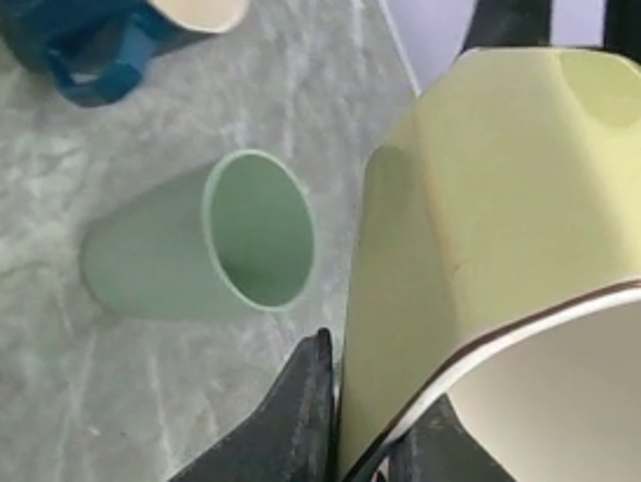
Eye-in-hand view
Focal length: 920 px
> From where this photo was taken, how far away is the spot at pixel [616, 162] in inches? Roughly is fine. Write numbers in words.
Five inches.
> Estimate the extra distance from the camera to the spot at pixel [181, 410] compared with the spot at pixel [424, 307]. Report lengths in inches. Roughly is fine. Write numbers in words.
Sixteen inches.
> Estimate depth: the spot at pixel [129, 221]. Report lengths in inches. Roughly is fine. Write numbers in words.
Eighteen inches.
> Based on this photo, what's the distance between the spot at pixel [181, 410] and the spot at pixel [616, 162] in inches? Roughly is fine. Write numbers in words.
Seventeen inches.
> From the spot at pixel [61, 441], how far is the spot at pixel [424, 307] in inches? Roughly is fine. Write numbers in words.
Fifteen inches.
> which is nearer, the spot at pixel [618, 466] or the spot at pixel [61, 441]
The spot at pixel [618, 466].
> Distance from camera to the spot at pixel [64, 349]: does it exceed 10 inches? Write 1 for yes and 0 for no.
1
